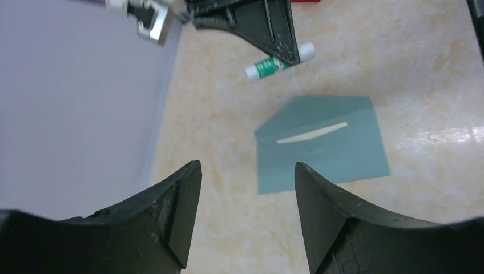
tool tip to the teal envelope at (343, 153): 287 millimeters
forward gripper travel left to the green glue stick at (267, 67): 157 millimeters
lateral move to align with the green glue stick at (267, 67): right by 24 millimeters
